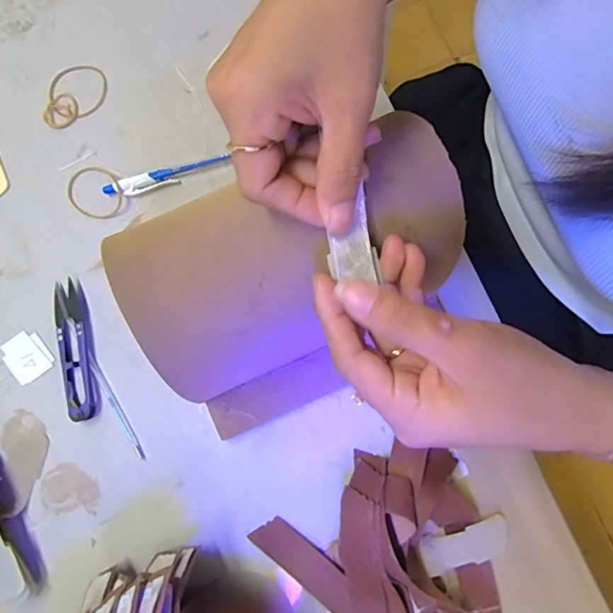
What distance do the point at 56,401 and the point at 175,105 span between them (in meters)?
0.248

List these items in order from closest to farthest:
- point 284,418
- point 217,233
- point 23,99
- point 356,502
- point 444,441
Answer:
1. point 444,441
2. point 217,233
3. point 356,502
4. point 284,418
5. point 23,99

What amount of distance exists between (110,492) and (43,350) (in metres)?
0.113

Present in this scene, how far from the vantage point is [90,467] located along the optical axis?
0.330 meters

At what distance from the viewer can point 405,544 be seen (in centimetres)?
29.9

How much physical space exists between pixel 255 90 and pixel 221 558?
0.294 metres

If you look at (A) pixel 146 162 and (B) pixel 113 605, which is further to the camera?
(A) pixel 146 162

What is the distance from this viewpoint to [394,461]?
32.3 cm

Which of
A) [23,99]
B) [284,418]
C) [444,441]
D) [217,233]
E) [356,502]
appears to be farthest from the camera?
[23,99]

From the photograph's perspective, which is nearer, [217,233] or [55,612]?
[217,233]

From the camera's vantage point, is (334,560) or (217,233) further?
(334,560)

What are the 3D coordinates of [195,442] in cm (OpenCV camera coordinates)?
(-8.0, 9.7, 33.5)

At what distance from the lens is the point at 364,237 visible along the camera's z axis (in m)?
0.224

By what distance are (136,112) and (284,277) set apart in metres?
0.236

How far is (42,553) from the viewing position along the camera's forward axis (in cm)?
31.9

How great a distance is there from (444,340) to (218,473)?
214 mm

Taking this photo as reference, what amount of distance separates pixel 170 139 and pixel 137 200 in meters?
0.057

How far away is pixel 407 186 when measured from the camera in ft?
0.785

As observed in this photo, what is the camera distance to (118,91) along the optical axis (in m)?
0.379

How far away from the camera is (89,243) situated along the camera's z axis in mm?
358

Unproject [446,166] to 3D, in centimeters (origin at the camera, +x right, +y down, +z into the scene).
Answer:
(7.3, -7.3, 24.3)

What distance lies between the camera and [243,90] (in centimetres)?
18.1

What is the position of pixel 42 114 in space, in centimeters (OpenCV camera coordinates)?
(-21.2, -15.4, 37.3)
